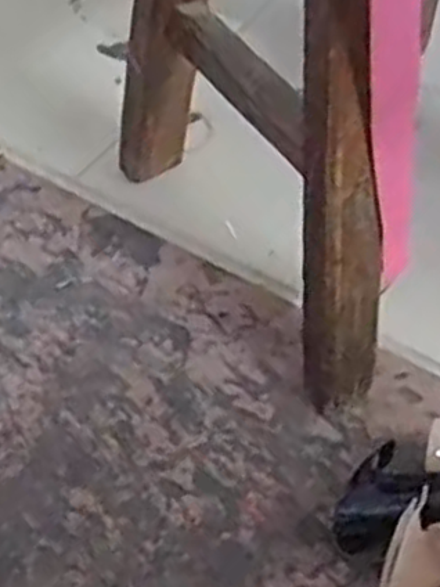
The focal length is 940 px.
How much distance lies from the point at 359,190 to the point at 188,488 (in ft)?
0.752

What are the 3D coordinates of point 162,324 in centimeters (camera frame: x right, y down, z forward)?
(-4.3, 2.3, 72.1)

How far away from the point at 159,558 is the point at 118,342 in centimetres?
17.1

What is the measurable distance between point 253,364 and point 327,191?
18.4 cm

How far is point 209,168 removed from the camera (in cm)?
81.1

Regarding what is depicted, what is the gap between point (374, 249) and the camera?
598mm

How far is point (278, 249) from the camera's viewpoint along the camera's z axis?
75.2cm

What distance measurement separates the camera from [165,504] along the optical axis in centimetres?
63.1

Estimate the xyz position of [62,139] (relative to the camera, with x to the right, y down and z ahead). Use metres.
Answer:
(-0.145, -0.144, 0.878)

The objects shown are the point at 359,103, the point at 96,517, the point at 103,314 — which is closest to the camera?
the point at 359,103

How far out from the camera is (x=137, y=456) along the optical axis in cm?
65.3

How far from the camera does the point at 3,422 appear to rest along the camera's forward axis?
67.4cm

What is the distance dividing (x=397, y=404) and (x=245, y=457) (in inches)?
4.47

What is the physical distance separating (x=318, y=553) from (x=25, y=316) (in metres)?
0.288

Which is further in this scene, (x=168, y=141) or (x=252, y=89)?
(x=168, y=141)

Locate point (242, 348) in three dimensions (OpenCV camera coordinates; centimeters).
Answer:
(1.8, 4.0, 70.6)

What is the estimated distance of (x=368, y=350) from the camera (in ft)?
2.098

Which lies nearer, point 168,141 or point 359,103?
point 359,103

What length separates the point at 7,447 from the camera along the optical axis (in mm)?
661

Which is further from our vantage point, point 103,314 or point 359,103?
point 103,314

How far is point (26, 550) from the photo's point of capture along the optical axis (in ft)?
2.017

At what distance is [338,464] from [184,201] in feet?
0.898

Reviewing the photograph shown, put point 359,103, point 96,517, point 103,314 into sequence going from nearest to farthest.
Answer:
point 359,103, point 96,517, point 103,314
